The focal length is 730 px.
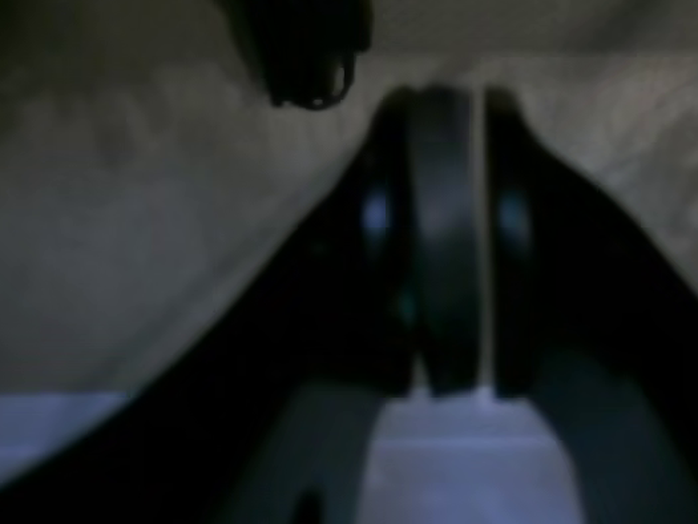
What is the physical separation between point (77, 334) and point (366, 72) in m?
0.579

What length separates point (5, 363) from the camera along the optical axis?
1.122 metres

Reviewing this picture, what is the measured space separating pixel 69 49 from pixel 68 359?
508mm

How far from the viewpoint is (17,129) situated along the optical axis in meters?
0.823

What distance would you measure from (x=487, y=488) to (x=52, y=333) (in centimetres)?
62.7

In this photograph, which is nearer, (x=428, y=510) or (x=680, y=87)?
(x=680, y=87)

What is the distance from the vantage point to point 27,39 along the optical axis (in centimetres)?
74.4

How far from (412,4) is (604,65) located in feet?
0.671

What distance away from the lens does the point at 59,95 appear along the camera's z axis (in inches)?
31.01

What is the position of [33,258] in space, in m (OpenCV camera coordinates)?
(-0.373, -0.008, 0.964)

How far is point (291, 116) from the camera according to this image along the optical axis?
30.77 inches

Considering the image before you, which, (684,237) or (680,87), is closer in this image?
(680,87)

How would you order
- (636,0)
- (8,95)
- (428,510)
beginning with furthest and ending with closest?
(428,510), (8,95), (636,0)

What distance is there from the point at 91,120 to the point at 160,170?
3.43 inches

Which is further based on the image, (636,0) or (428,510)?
(428,510)

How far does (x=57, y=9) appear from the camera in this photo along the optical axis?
0.717 m

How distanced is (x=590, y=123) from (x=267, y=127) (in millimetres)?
347

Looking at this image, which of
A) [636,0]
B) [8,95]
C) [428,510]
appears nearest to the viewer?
[636,0]

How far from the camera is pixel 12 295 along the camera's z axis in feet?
3.332

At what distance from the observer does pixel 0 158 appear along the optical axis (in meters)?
0.852

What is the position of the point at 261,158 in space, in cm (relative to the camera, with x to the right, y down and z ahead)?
(-9.2, -11.5, 82.4)

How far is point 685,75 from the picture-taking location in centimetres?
69.4

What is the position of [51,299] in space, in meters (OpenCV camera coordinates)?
(-0.371, 0.044, 1.017)
